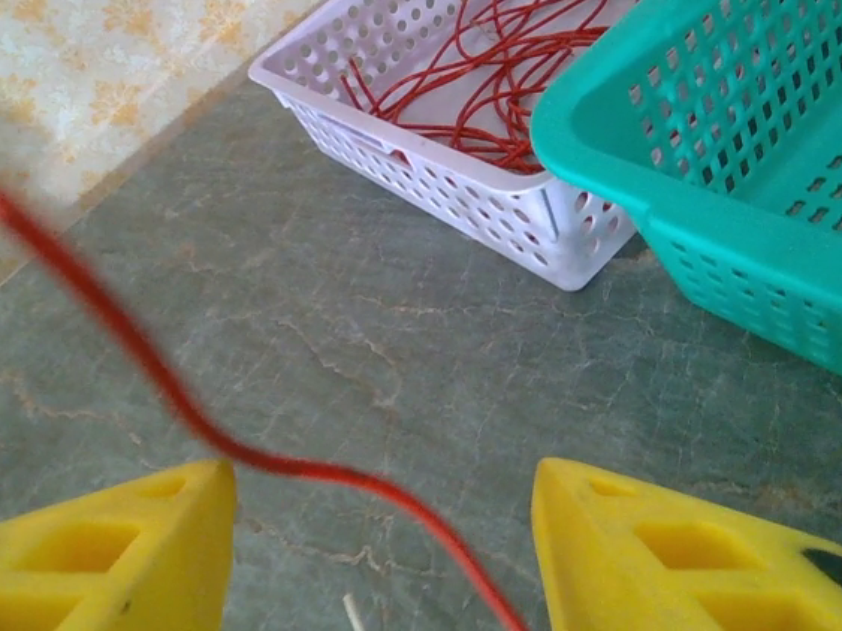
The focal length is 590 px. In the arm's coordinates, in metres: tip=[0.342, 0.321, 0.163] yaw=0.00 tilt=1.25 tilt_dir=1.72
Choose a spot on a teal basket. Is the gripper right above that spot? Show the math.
Teal basket: pixel (703, 115)
Where the gripper would land: below the picture
Gap right in the picture: about 0.102 m
Gap up in the picture: about 0.159 m
Picture right, in the arm's axes = (cos(yaw), sin(yaw)) = (cos(0.00), sin(0.00)) = (1.000, 0.000)
Picture up, in the arm's axes = (-sin(yaw), cos(yaw)) = (0.000, 1.000)
Move = gap right * picture right + gap up * picture up = 0.102 * (1.000, 0.000) + 0.159 * (0.000, 1.000) = (0.102, 0.159) m
New position = tip + move = (0.342, 0.321) + (0.102, 0.159) = (0.444, 0.480) m
Length of the move = sqrt(0.102^2 + 0.159^2) = 0.189 m
Lined up (within 0.02 m)? 0.189 >= 0.02, so no
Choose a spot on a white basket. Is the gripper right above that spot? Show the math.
White basket: pixel (392, 18)
Where the gripper would land: below the picture
Gap right in the picture: about -0.028 m
Gap up in the picture: about 0.377 m
Picture right, in the arm's axes = (cos(yaw), sin(yaw)) = (cos(0.00), sin(0.00)) = (1.000, 0.000)
Picture up, in the arm's axes = (-sin(yaw), cos(yaw)) = (0.000, 1.000)
Move = gap right * picture right + gap up * picture up = -0.028 * (1.000, 0.000) + 0.377 * (0.000, 1.000) = (-0.028, 0.377) m
New position = tip + move = (0.342, 0.321) + (-0.028, 0.377) = (0.314, 0.698) m
Length of the move = sqrt((-0.028)^2 + 0.377^2) = 0.378 m
Lined up (within 0.02 m)? 0.378 >= 0.02, so no
